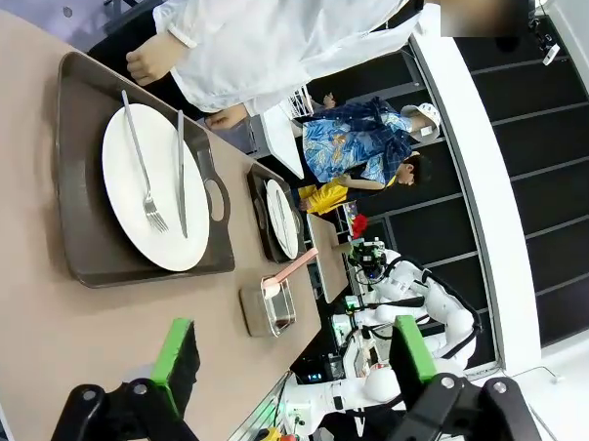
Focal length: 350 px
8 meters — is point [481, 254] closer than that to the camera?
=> yes
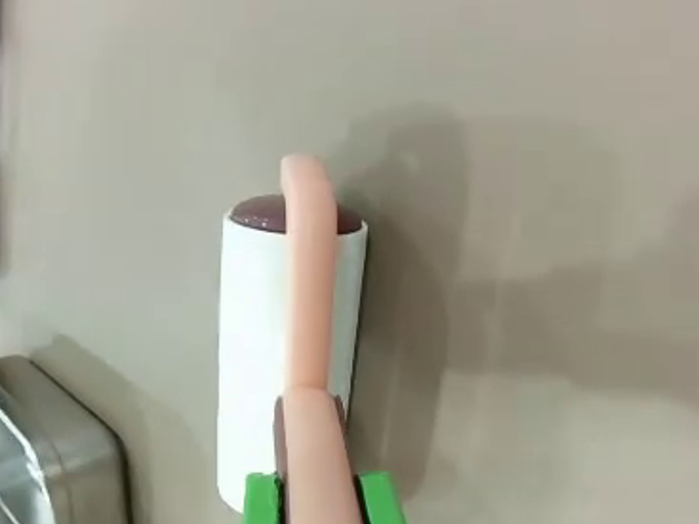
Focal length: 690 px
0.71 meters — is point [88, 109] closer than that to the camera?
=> yes
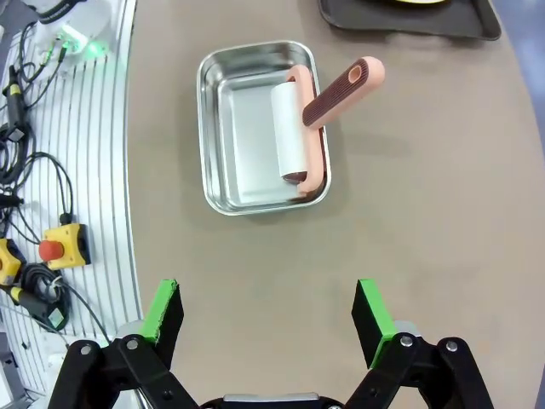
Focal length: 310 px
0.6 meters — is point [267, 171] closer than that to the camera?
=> yes
